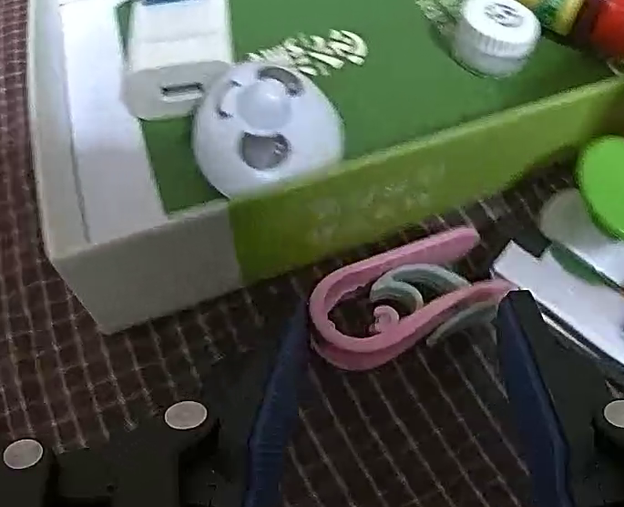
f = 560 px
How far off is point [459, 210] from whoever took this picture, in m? approx. 0.150 metres
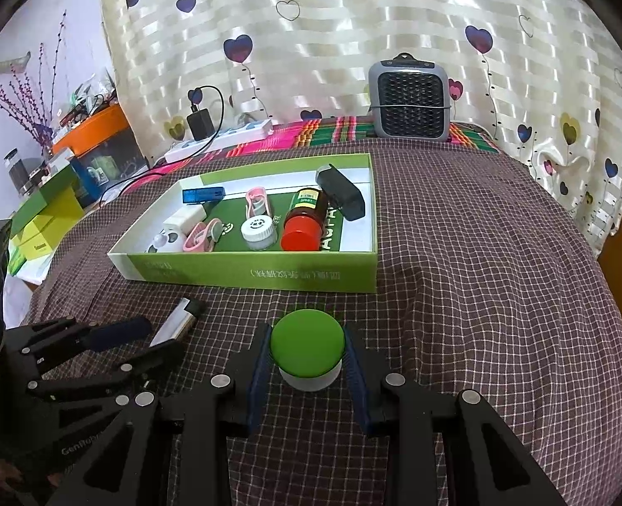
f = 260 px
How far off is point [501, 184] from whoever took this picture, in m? approx. 0.236 metres
